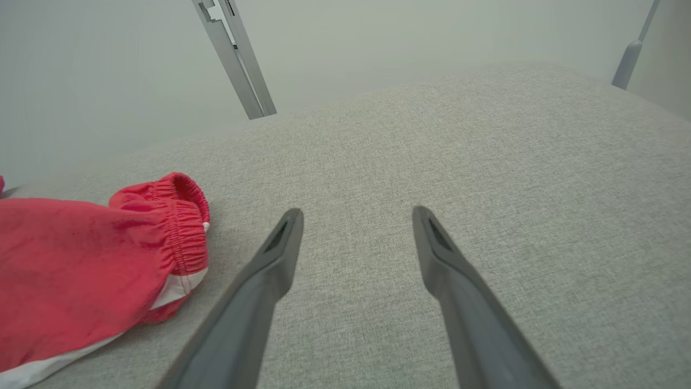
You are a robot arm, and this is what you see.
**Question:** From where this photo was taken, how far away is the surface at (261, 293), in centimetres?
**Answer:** Roughly 7.3 centimetres from the viewpoint.

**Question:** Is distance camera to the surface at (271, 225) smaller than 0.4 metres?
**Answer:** yes

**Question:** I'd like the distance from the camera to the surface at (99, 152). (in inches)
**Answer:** Somewhere near 28.2 inches.

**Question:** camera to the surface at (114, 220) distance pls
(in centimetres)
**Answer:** Roughly 16.6 centimetres.

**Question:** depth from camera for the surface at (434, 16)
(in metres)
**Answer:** It's roughly 0.599 metres from the lens.

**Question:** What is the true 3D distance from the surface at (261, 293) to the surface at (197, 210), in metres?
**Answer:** I'd say 0.137 metres.

